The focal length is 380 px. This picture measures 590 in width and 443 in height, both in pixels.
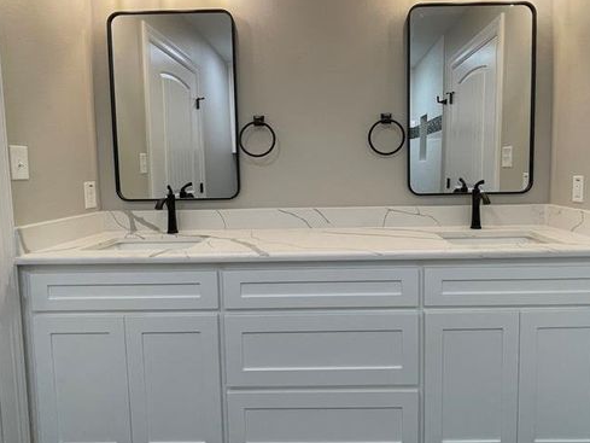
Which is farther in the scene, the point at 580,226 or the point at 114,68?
the point at 114,68

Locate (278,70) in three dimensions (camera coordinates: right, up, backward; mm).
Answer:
(-72, 735, -1802)

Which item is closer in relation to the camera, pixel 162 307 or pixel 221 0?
pixel 162 307

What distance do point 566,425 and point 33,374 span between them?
197cm

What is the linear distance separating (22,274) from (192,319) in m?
0.64

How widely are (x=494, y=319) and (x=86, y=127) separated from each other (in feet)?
6.35

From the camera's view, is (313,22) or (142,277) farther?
(313,22)

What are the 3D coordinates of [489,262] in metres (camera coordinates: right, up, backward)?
(0.70, -0.14, -1.32)

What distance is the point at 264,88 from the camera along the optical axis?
182 cm

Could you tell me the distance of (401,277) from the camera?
4.48 feet

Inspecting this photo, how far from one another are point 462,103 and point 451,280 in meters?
0.88

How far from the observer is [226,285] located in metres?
1.43

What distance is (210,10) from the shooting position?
1786mm

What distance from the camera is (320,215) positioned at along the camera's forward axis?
186 cm

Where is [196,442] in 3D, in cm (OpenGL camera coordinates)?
(-35, -80, -151)

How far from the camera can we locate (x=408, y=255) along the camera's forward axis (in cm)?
134

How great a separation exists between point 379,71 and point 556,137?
888mm

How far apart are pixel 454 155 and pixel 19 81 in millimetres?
1814

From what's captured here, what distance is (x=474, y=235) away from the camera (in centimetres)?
168

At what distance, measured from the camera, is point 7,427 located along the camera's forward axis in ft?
4.93

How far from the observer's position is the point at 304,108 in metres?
1.82
